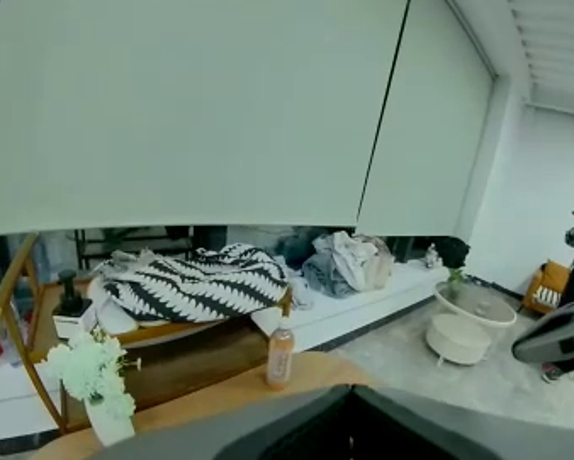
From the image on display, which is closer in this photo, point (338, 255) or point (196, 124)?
point (196, 124)

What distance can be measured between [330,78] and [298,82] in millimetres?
188

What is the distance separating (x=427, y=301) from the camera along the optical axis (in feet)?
7.232

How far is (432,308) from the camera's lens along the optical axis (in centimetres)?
218.9

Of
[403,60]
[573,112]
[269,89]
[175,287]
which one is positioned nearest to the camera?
[175,287]

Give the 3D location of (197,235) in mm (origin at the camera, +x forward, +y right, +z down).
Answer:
(1284, -437, 20)

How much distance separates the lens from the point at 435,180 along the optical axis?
1.989m

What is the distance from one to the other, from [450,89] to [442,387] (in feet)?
7.463

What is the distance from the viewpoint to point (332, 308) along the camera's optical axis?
52.81 inches

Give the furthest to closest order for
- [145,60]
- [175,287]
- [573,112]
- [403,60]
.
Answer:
[573,112]
[403,60]
[145,60]
[175,287]

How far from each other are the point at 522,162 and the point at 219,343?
13.251 ft

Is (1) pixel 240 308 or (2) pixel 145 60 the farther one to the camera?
(2) pixel 145 60

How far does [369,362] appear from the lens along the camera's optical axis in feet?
4.634

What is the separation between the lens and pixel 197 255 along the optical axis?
0.811 m

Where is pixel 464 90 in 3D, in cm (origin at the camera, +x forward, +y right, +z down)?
(184.7, 150.3, -132.6)

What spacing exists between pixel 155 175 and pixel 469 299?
186.6cm

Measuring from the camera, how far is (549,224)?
2294 millimetres

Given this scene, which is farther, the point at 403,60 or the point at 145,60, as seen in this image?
the point at 403,60

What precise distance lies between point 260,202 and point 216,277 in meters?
0.587

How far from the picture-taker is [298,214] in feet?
4.276

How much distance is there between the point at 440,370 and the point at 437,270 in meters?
1.083

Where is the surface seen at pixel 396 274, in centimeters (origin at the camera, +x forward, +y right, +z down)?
(191.8, 87.3, 35.0)

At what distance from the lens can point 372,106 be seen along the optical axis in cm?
135.7
